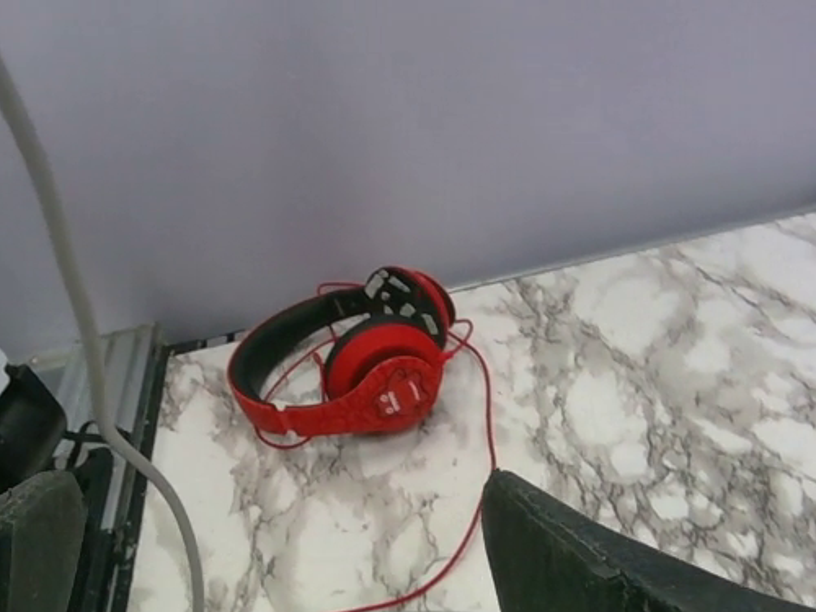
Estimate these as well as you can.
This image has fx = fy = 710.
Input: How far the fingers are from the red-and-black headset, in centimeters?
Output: Roughly 35.4 cm
